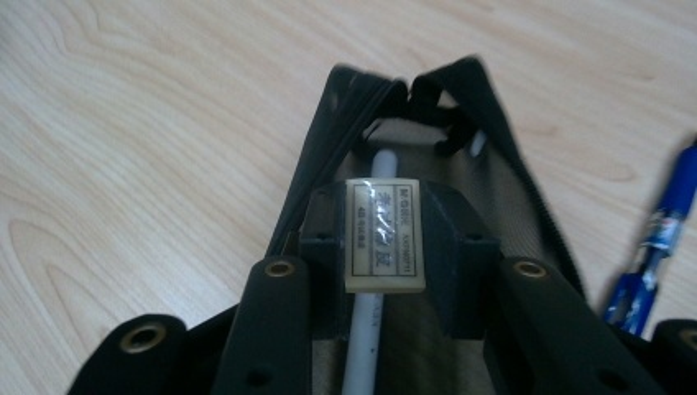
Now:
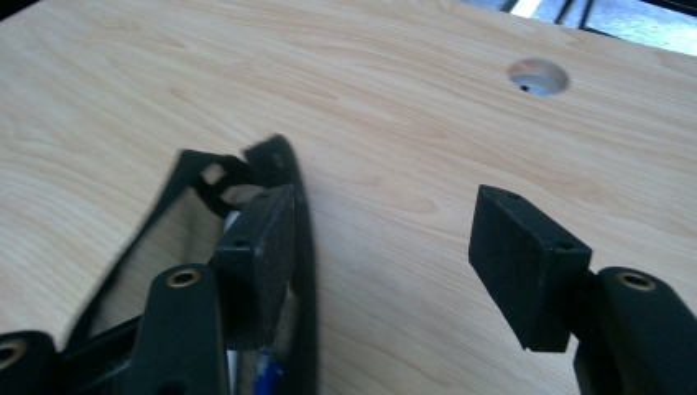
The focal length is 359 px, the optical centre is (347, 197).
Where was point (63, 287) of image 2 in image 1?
[168, 219]
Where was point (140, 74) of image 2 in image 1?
out of view
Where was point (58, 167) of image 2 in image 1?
[148, 69]
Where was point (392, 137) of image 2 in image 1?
[573, 71]
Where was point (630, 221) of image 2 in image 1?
out of view
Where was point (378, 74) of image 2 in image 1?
out of view
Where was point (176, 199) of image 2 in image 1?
[347, 140]
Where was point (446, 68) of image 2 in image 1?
out of view
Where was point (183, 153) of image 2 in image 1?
[337, 72]
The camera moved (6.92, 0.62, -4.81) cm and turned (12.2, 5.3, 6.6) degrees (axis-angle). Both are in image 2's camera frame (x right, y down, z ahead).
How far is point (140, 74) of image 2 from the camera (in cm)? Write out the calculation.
In image 1: out of view, so can't triangulate
Estimated depth ~ 33.8 cm
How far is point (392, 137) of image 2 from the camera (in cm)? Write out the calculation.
In image 1: (573, 71)
Lens distortion: small
Without the rotation = (573, 71) rotated by (-12.2, -5.3, -6.6) degrees = (509, 135)
Shift in x = 509 - 392 = 117 px
Pixels from centre = 509 - 347 = 162 px
Depth = (focal length * move right - pixels from centre * move ahead) / shift = (359 * 6.92 - 162 * (-4.81)) / 117 = (2484.28 - (-779.22)) / 117 = 3263.5 / 117 = 27.9 cm
